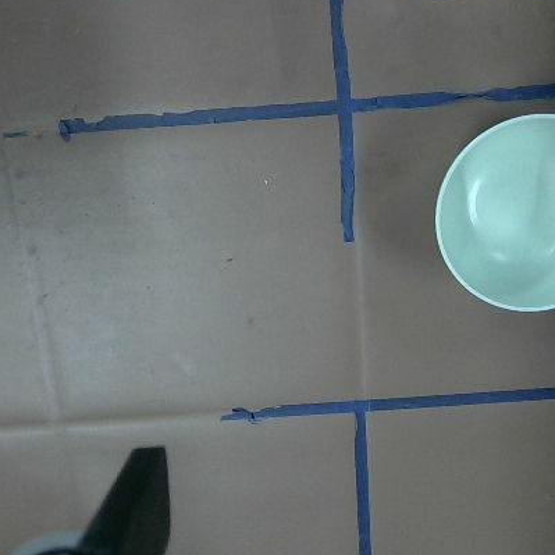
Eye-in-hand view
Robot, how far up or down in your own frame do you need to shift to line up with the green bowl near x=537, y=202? 46 mm up.
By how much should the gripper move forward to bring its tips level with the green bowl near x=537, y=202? Approximately 325 mm.
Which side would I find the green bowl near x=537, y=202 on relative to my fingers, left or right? Right.
